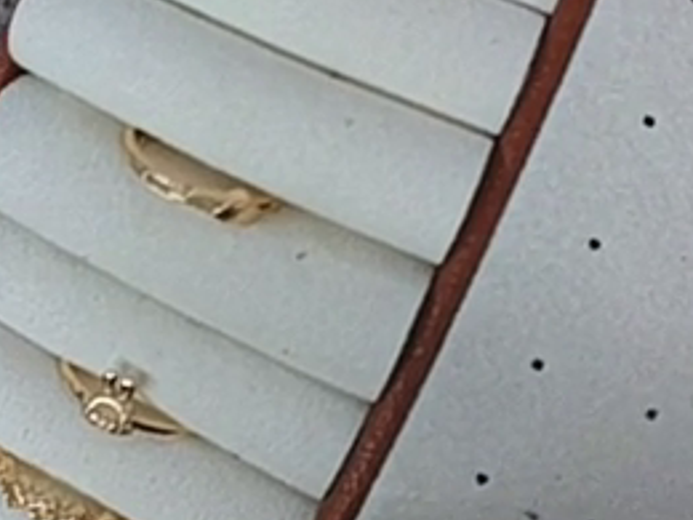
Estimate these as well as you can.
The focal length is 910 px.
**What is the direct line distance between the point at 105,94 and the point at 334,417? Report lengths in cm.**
Roughly 4.5 cm in a straight line.

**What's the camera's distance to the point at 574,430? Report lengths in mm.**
It's about 98 mm away.

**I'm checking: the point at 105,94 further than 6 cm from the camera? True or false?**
true

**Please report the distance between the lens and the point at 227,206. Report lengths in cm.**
Approximately 9.9 cm.

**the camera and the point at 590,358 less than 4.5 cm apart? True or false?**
false

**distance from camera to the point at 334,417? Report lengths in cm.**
Roughly 10.3 cm from the viewpoint.

